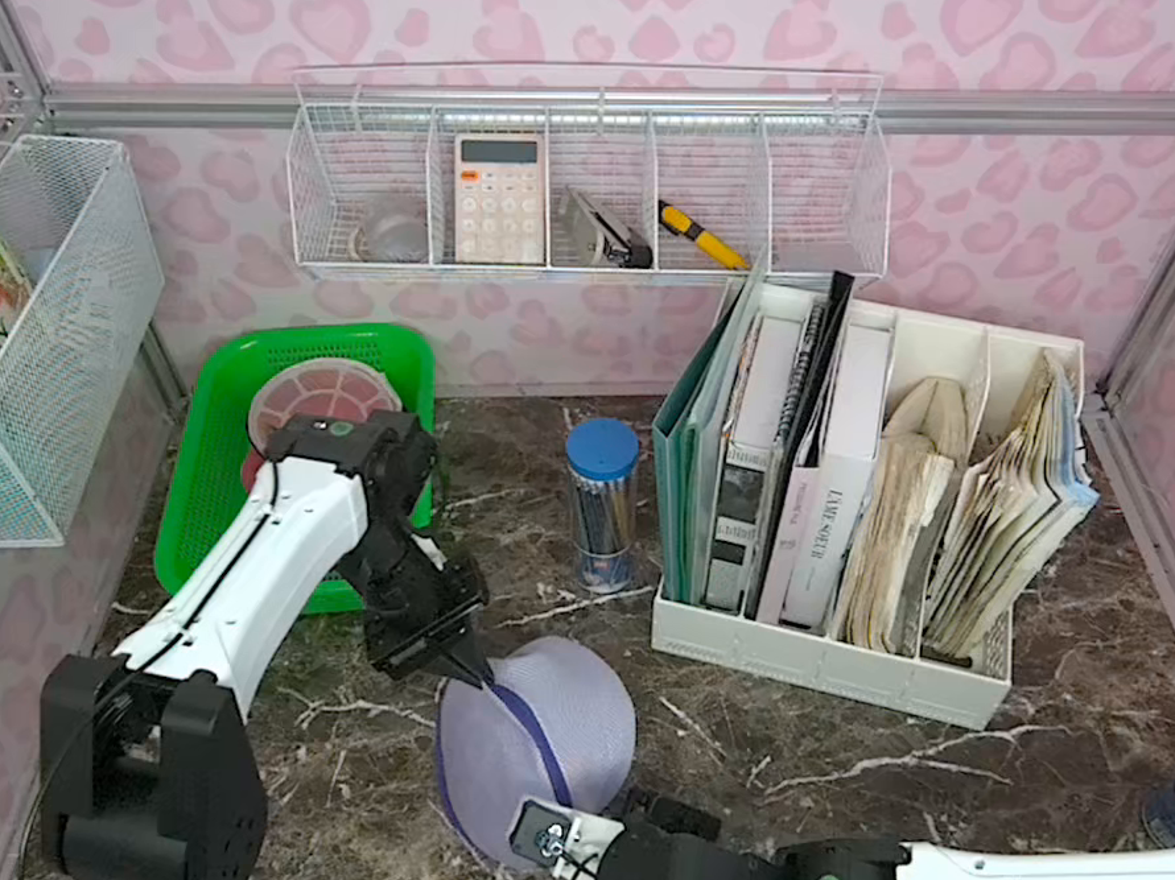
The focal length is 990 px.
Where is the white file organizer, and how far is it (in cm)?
(875, 491), 87.1 cm
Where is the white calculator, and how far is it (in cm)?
(499, 178), 96.1 cm
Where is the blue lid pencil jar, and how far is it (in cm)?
(604, 453), 90.4 cm
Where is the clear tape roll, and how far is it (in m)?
(396, 238), 0.953 m
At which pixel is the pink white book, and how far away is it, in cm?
(828, 500), 85.6 cm
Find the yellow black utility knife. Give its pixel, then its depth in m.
(672, 217), 1.011 m
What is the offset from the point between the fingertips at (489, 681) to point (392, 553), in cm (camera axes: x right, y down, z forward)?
-5.8, -11.4, -10.4
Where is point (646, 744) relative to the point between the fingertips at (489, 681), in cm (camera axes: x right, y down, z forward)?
13.6, 8.5, 12.0
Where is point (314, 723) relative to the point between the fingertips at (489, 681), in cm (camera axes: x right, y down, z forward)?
-18.4, 7.1, 14.2
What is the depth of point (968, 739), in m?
0.936
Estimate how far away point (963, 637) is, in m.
0.961
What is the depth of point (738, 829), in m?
0.887
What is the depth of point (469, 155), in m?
0.962
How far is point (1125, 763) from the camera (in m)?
0.921
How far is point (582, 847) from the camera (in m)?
0.618
